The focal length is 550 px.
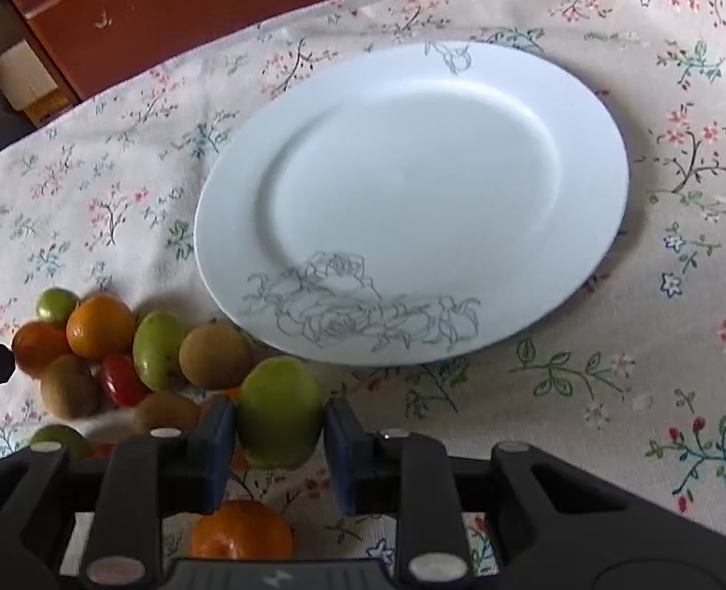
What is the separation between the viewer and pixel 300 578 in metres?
0.056

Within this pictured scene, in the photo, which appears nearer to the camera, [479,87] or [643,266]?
[643,266]

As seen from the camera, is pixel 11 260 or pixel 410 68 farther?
pixel 11 260

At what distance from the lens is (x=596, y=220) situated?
7.80 inches

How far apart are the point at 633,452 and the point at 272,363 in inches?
4.67

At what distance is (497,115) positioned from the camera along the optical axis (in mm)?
259

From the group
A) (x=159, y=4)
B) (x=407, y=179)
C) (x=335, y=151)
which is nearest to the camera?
(x=407, y=179)

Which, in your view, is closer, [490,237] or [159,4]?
[490,237]

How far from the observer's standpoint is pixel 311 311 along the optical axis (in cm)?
21.2

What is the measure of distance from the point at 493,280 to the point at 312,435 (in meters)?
0.096

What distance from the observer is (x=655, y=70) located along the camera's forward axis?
0.824ft

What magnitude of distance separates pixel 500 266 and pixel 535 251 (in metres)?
0.015

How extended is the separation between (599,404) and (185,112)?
31.8 centimetres

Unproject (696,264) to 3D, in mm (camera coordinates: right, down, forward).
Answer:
(132, -11, 185)

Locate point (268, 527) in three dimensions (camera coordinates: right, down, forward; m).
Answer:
(-0.027, 0.071, 0.155)

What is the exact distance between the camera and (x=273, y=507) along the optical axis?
180 mm

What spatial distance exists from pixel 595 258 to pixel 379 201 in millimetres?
103

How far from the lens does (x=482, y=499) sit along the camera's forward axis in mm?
92

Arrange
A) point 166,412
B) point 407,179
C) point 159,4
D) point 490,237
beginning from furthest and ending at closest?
point 159,4, point 407,179, point 490,237, point 166,412

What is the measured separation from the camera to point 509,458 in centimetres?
8.8

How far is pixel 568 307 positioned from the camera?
0.637ft

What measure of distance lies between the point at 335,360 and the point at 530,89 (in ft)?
0.557

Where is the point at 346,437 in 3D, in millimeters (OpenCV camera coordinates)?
(-3, 29, 110)
